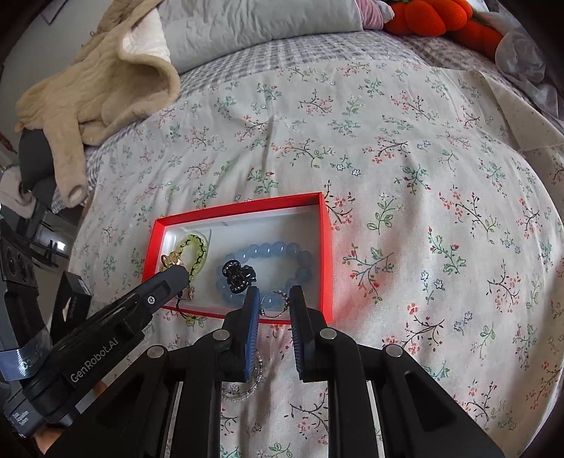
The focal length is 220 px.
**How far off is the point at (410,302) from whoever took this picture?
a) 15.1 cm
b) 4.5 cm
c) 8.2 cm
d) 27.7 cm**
a

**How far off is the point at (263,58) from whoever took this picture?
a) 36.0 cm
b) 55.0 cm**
a

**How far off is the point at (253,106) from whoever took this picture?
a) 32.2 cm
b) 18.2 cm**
a

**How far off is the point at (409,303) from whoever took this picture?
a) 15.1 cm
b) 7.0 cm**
a

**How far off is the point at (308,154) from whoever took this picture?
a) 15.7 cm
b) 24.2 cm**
b

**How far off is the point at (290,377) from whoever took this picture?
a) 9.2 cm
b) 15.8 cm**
b

